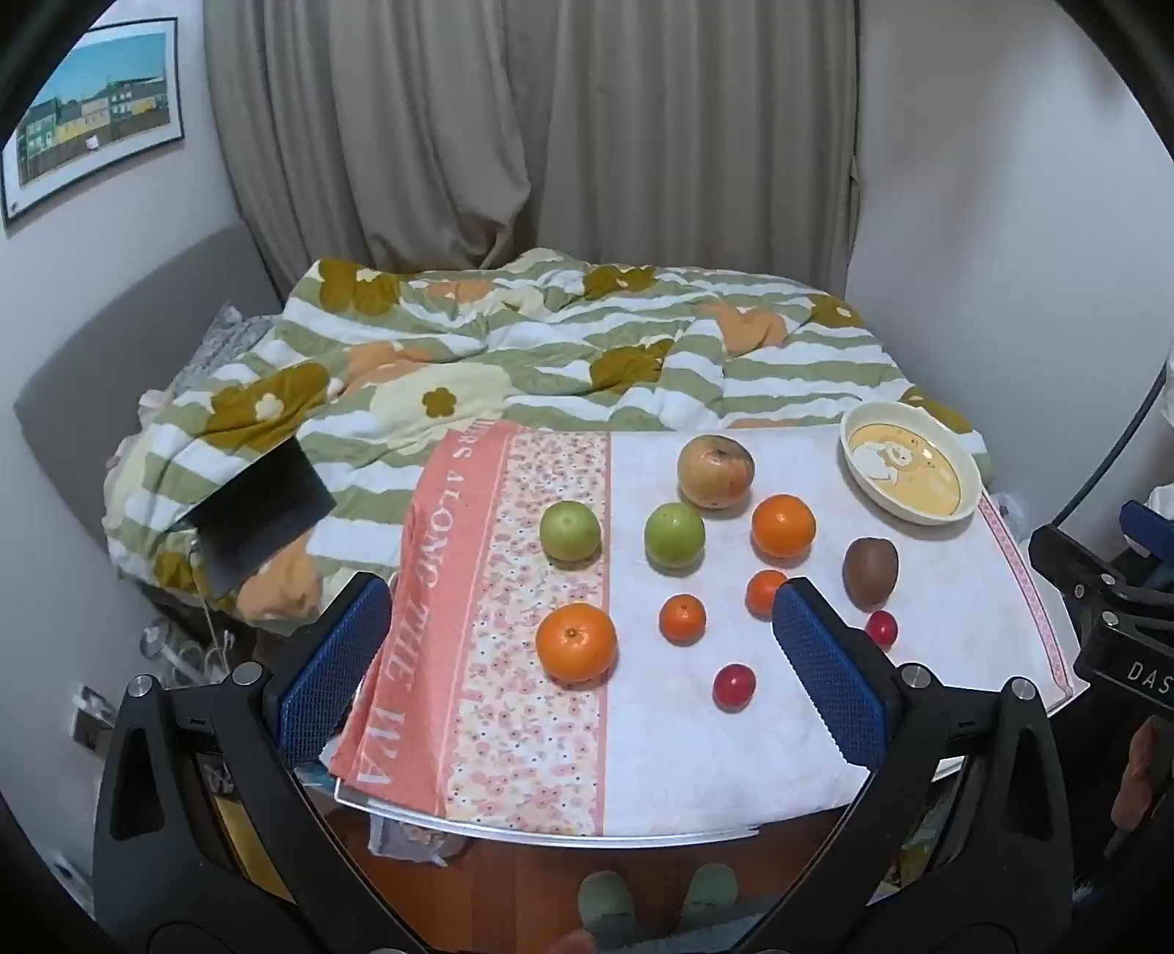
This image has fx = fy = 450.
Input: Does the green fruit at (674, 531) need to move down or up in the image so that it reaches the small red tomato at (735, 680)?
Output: Down.
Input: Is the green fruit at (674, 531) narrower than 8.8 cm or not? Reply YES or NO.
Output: YES.
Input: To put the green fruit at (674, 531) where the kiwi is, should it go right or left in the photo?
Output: Right.
